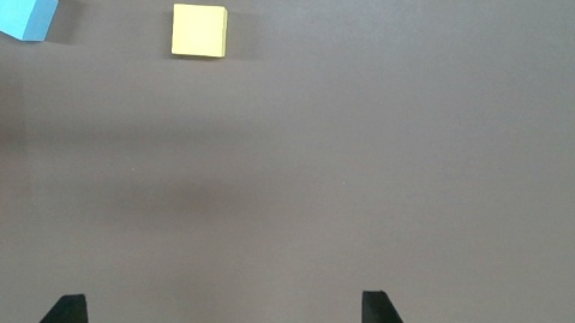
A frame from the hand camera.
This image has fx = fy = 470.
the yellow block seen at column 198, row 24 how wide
The width across the yellow block seen at column 198, row 24 works out to 6 cm.
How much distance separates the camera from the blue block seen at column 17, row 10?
Measured from the camera, the blue block seen at column 17, row 10 is 57 cm away.
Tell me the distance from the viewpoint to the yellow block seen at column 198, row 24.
The yellow block seen at column 198, row 24 lies at roughly 57 cm from the camera.
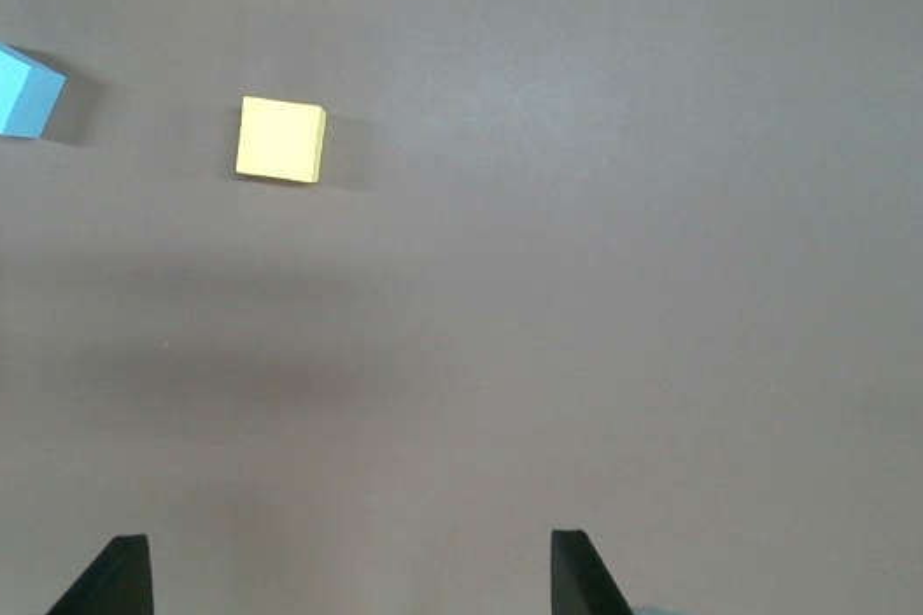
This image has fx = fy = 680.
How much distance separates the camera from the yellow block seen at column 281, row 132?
Measured from the camera, the yellow block seen at column 281, row 132 is 54 cm away.
